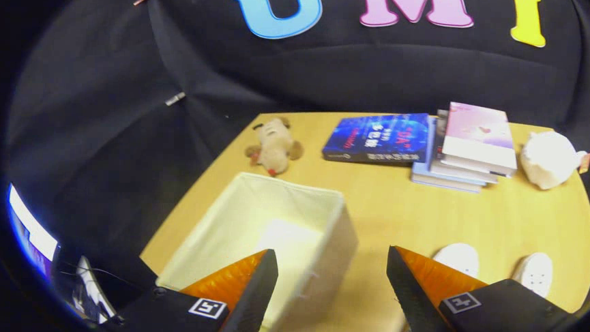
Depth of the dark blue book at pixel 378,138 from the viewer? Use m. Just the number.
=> 0.496
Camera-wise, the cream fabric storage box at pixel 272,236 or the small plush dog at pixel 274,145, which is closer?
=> cream fabric storage box
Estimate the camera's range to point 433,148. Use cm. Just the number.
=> 40.9
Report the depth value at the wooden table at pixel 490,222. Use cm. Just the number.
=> 28.7
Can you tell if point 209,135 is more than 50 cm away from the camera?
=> Yes.
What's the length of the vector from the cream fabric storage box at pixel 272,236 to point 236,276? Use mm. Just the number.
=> 339
